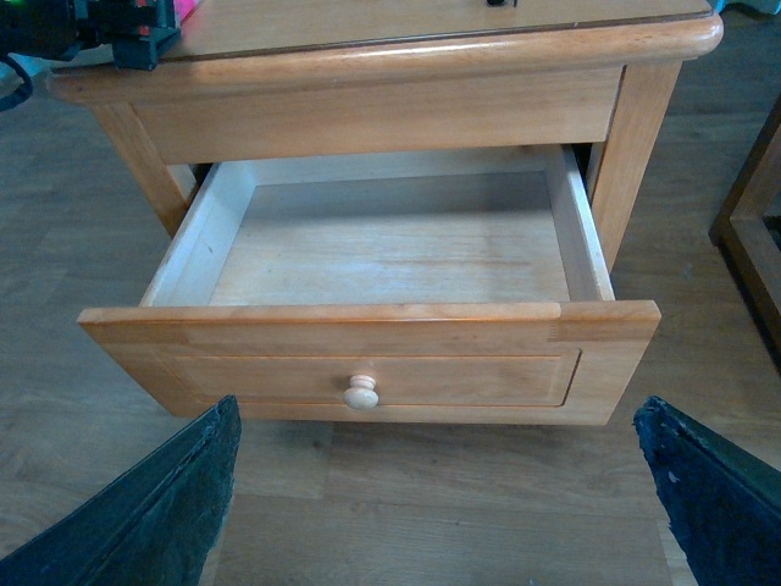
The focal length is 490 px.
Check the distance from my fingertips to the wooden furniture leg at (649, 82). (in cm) About 34.2 cm from the wooden furniture leg at (649, 82).
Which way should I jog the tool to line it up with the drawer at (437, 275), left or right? The answer is right.
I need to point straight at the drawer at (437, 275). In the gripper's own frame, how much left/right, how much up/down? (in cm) Aligning the claw with the drawer at (437, 275) in the gripper's frame takes 3.4 cm to the right and 14.1 cm down.
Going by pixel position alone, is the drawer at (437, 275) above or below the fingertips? The drawer at (437, 275) appears above the fingertips in the picture.
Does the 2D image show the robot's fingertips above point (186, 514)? Yes.
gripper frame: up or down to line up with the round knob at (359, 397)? In gripper coordinates, the vertical direction toward the round knob at (359, 397) is down.
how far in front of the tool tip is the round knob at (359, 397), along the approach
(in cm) About 18.1 cm.
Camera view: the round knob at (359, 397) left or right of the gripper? Left!
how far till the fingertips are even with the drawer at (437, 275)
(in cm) Approx. 33.4 cm.
